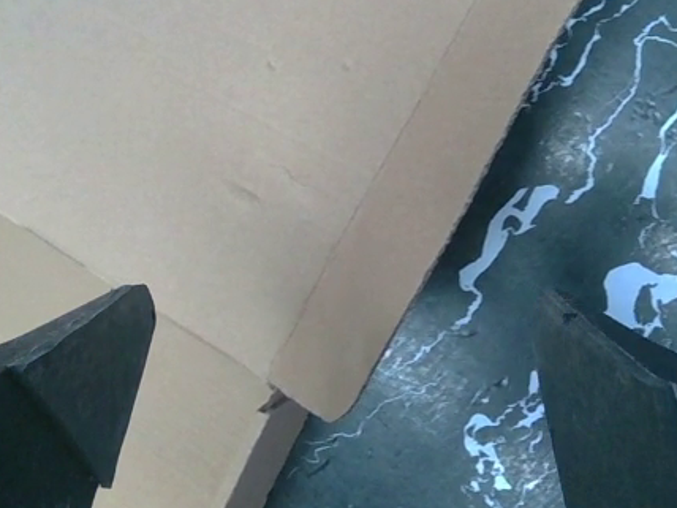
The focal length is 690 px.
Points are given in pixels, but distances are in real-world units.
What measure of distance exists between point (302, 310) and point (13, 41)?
6.17 inches

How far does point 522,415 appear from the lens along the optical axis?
0.27m

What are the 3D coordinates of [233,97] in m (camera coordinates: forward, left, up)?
(0.242, 0.037, 0.055)

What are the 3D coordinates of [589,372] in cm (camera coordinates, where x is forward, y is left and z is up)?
(11.0, -4.1, -1.9)

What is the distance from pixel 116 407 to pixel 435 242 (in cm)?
10.8

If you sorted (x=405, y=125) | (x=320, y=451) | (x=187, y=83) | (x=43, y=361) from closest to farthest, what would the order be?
(x=43, y=361) → (x=405, y=125) → (x=187, y=83) → (x=320, y=451)

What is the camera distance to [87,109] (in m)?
0.26

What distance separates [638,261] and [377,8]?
131 mm

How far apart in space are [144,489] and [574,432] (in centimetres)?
25.5

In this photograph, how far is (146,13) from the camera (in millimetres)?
253

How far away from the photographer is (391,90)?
22.8cm

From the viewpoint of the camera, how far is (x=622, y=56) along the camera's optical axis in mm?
241

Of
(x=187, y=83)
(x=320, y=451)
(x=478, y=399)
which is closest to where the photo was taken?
(x=187, y=83)

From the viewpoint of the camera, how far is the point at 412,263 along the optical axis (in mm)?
211

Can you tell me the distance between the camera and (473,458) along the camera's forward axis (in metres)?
0.27

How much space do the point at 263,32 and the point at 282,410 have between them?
13.4 cm

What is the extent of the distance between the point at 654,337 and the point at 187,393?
0.20 meters

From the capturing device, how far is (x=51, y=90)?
262 mm

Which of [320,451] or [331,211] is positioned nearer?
[331,211]

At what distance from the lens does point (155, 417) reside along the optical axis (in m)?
0.32

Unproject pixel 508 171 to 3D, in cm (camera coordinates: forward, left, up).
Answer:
(25.9, -6.5, 3.2)

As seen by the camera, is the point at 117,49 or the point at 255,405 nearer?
the point at 117,49

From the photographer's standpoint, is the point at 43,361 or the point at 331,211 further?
the point at 331,211
